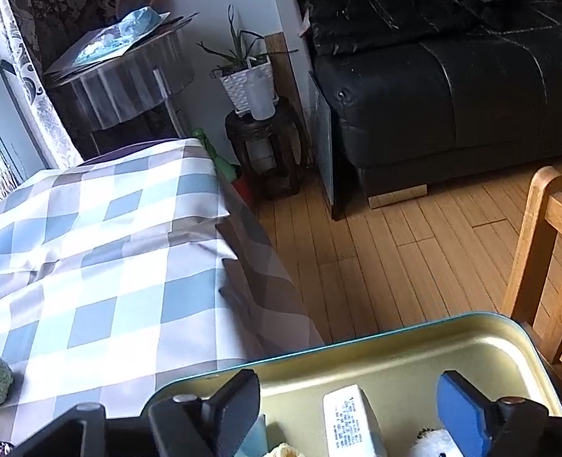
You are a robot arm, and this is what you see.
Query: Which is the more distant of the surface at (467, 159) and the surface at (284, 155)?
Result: the surface at (284, 155)
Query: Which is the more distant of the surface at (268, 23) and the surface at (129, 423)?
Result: the surface at (268, 23)
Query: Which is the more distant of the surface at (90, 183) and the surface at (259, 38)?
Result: the surface at (259, 38)
